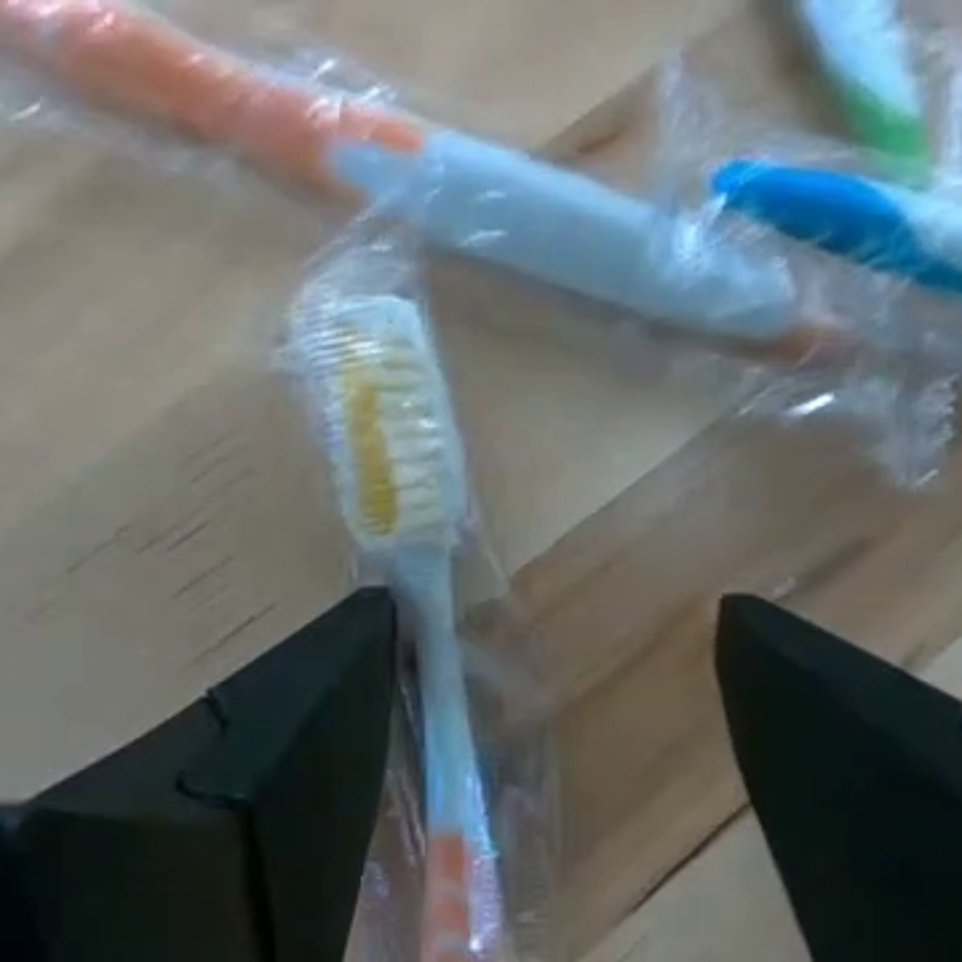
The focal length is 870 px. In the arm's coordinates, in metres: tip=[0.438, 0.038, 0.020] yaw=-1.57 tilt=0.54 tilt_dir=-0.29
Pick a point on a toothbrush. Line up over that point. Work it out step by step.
Toothbrush: at (923, 239)
Spot straight below the gripper: (550, 639)
Gap right in the picture ≈ 0.046 m
Gap up in the picture ≈ 0.050 m
Picture right, in the arm's axes = (cos(yaw), sin(yaw)) = (cos(-1.57), sin(-1.57)) = (0.001, -1.000)
Picture up, in the arm's axes = (-sin(yaw), cos(yaw)) = (1.000, 0.001)
Move = gap right × picture right + gap up × picture up = 0.046 × (0.001, -1.000) + 0.050 × (1.000, 0.001) = (0.050, -0.046) m
Target = tip + move = (0.438, 0.038) + (0.050, -0.046) = (0.488, -0.008) m
Distance to move = √(0.050² + (-0.046)²) = 0.068 m
Already lined up (within 0.02 m)? 0.068 ≥ 0.02, so no
